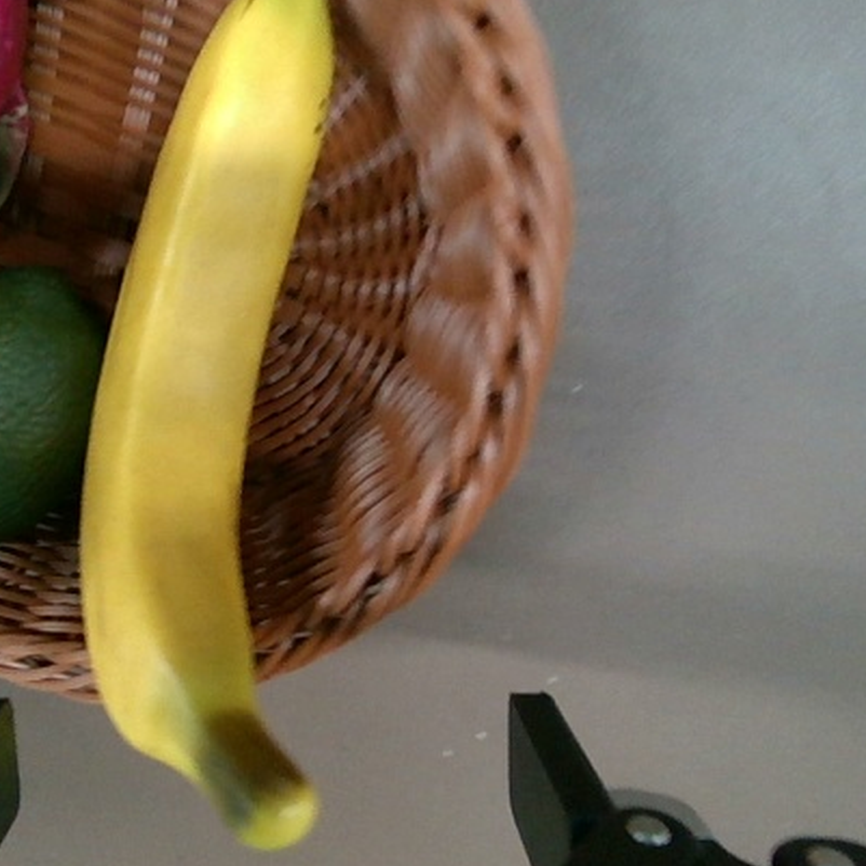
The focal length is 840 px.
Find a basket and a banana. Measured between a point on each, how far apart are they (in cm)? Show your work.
Basket: pixel (486, 316), depth ≈ 18.1 cm
Banana: pixel (188, 404), depth ≈ 20.0 cm
Offset across the image ≈ 7.0 cm
Depth offset = 20.0 - 18.1 = 1.9 cm
Total distance = sqrt(offset across the image^2 + depth offset^2) = sqrt(7.0^2 + 1.9^2) = 7.3 cm
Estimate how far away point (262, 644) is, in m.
0.211
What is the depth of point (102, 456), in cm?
19.7
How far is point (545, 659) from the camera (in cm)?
27.1
